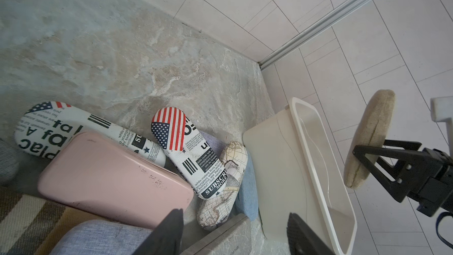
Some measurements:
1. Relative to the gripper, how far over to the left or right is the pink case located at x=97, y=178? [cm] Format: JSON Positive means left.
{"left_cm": 15.2}
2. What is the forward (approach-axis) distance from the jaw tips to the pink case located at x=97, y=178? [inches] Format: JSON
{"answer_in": 3.0}
